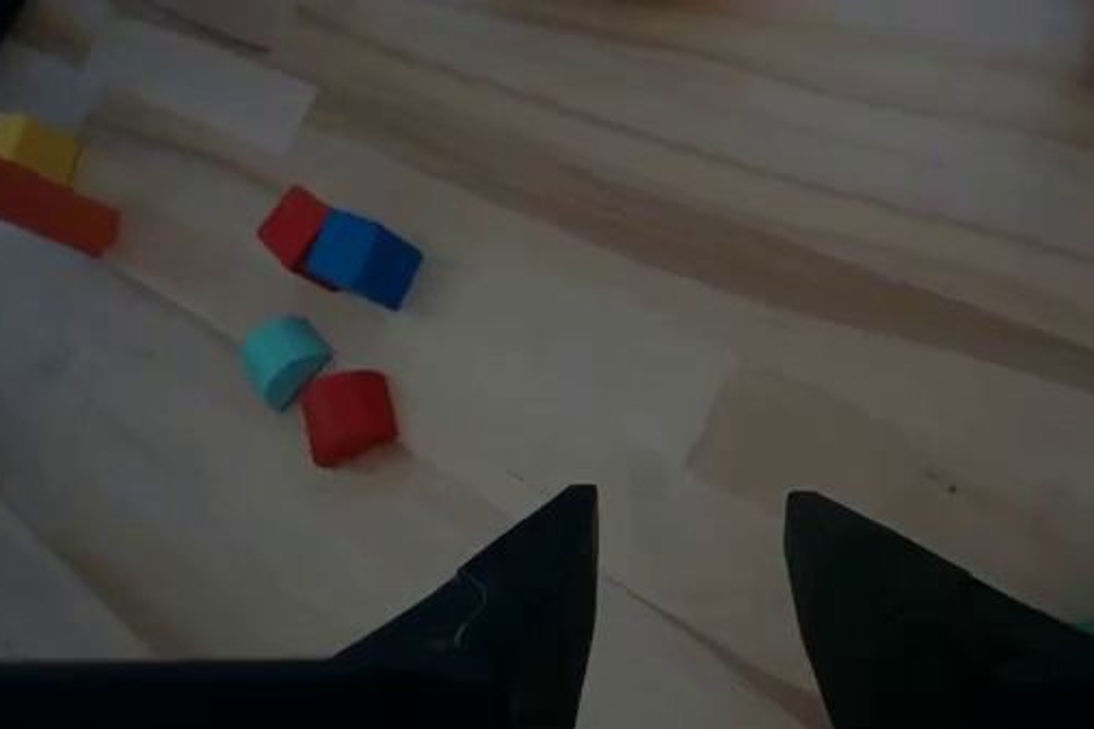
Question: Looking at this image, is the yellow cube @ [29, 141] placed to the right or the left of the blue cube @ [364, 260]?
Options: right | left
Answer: left

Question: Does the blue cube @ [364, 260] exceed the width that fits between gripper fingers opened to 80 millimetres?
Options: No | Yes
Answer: No

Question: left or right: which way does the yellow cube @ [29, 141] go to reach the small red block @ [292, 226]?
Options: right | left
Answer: right

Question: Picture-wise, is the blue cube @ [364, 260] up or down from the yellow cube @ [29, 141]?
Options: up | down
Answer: down

